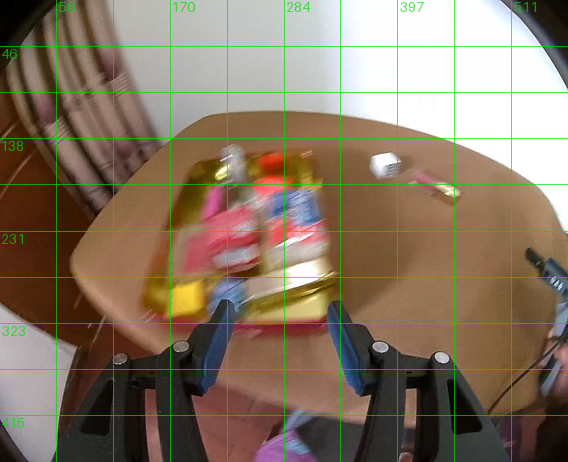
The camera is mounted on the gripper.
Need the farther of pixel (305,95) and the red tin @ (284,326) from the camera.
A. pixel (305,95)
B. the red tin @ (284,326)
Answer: A
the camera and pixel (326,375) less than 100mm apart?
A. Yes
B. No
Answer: B
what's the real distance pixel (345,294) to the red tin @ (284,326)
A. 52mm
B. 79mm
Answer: B
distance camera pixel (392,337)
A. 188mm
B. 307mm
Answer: A
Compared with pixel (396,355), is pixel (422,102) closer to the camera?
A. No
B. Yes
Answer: A
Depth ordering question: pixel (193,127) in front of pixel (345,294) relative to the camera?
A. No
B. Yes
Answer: A
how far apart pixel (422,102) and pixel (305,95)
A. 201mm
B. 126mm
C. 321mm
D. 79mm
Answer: C
